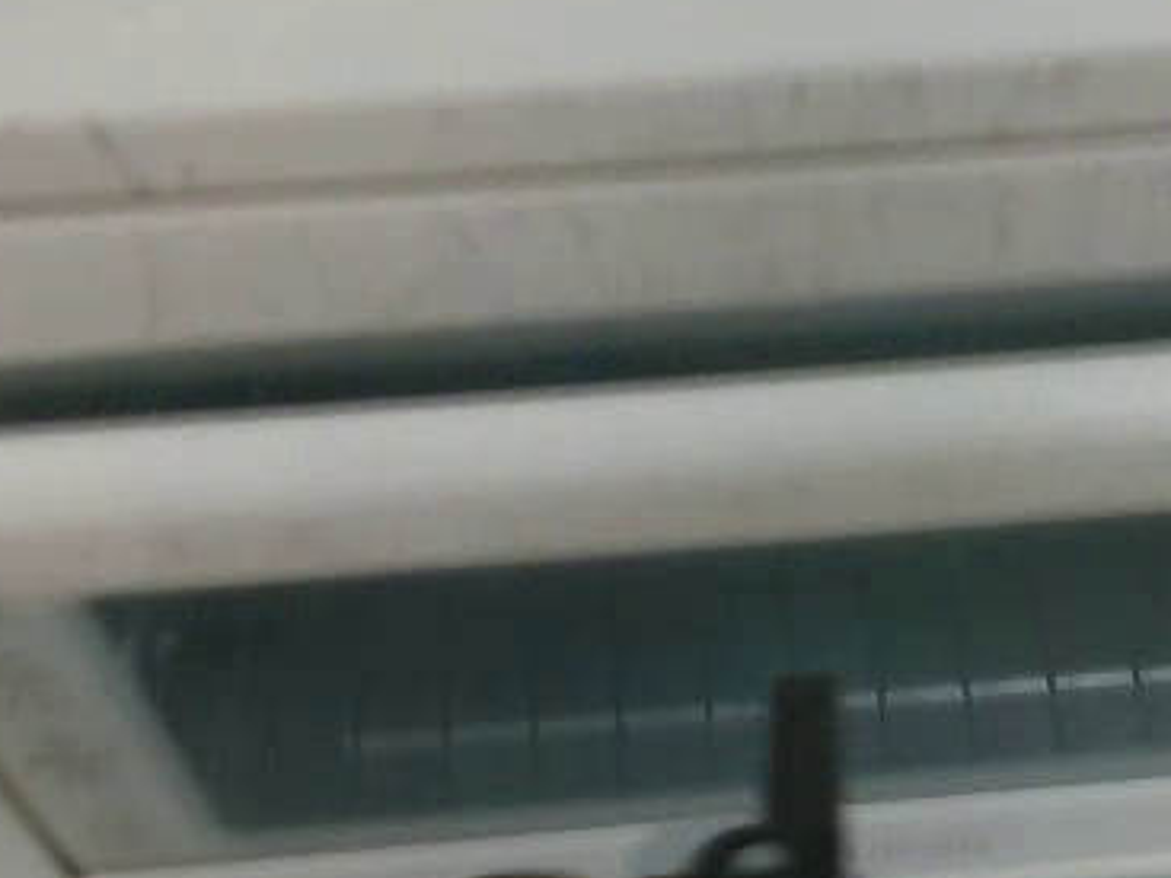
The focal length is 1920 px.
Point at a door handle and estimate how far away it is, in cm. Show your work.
Location: (821, 464)
Opposite edges: (814, 382), (826, 535)
Span in the image = √((826 - 814)² + (535 - 382)²) = 153 px
Physical span ≈ 2.2 cm
Depth = focal length × physical span / span in the image = 1920 × 2.2 / 153 = 27.6 cm
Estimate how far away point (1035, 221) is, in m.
0.300
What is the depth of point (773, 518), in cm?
28.0
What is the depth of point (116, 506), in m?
0.255
